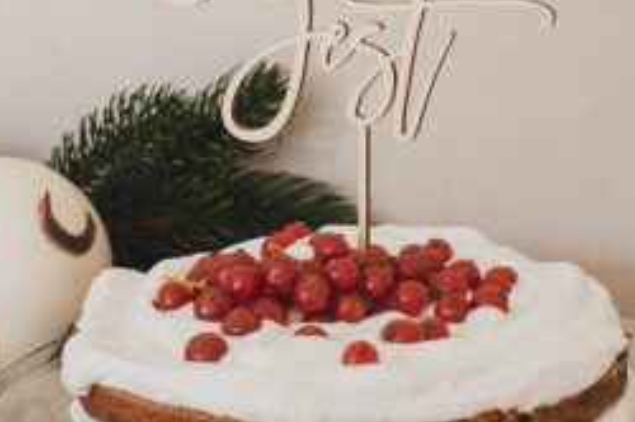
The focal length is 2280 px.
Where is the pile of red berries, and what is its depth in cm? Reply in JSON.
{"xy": [334, 291], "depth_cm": 89.4}
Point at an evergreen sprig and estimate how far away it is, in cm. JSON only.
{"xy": [186, 171], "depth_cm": 110.3}
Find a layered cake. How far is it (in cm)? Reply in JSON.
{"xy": [354, 400], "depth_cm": 82.1}
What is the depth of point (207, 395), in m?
0.833
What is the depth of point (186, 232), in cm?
108.7
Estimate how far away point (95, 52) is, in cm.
116.4
